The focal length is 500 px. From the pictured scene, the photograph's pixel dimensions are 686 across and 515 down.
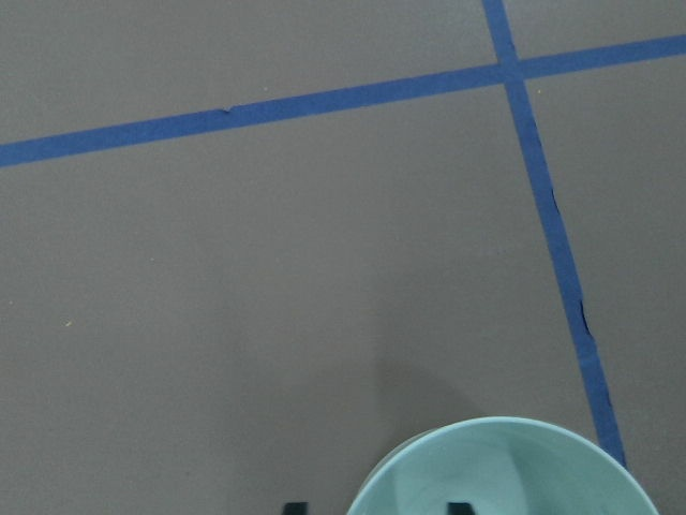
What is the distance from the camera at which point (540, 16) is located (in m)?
0.239

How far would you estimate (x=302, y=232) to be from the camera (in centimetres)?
21.8

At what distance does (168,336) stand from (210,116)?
0.320 feet

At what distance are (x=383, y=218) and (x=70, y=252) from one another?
0.441 feet

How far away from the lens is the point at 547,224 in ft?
0.745

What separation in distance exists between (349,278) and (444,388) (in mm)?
63

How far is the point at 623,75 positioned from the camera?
0.239 metres

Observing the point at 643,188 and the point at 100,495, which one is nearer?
the point at 100,495

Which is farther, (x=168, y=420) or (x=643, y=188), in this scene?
(x=643, y=188)

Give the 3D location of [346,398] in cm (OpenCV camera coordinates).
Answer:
(0.2, 5.9, 21.1)

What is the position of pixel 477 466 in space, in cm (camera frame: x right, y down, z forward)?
(5.6, 8.6, 20.6)

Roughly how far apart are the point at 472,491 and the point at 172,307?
147 millimetres

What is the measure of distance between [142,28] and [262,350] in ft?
0.504

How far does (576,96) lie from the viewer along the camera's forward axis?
23.6cm

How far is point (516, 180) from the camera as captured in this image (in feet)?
0.750

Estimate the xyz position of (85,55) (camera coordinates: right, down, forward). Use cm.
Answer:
(-11.4, -9.1, 22.0)

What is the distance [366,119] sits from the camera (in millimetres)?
226

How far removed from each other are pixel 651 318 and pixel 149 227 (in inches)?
8.95

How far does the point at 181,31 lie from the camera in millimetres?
224

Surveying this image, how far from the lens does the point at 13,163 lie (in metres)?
0.212
